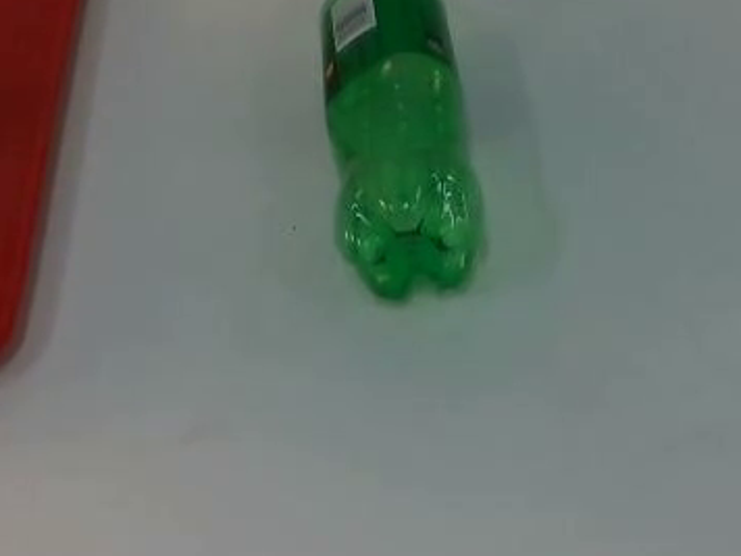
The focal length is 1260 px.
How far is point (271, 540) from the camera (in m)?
0.465
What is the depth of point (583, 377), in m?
0.501
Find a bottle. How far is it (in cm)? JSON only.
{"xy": [411, 205], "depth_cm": 50.8}
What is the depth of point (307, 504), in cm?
47.4
